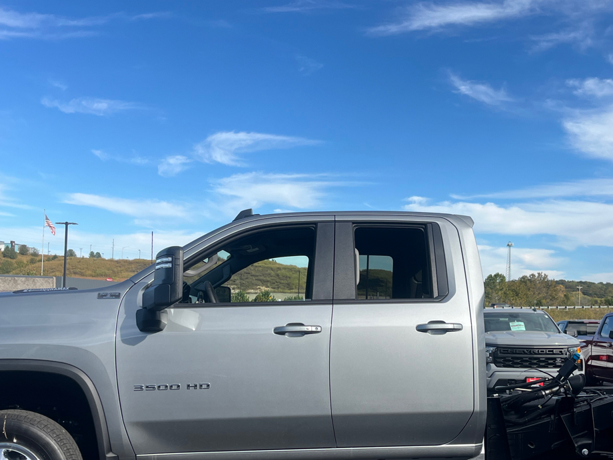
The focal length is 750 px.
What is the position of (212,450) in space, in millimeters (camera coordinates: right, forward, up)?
(-590, 4683, -1388)

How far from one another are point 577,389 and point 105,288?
3.37 m

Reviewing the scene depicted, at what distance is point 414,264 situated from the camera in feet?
16.8

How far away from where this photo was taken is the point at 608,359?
50.3 ft

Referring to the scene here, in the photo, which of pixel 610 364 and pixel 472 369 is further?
pixel 610 364

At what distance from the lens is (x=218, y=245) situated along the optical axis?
16.5ft

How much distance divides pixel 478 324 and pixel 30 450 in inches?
114

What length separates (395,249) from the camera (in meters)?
5.16

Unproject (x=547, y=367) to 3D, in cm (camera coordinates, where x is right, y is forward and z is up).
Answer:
(389, 1172, -221)

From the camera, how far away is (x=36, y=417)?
4.76 metres

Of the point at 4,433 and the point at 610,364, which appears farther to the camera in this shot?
the point at 610,364

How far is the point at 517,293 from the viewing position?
225 feet

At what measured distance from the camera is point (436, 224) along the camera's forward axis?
16.8ft

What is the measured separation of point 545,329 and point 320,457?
9.90m

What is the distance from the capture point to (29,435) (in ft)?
15.2

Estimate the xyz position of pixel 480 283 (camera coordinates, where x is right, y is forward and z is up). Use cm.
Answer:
(116, 492, -35)

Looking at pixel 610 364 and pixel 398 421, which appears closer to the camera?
pixel 398 421

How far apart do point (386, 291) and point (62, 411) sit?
2.39 metres

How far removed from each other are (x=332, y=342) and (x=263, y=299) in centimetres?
57

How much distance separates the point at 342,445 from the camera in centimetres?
469

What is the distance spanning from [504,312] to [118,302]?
1053 cm
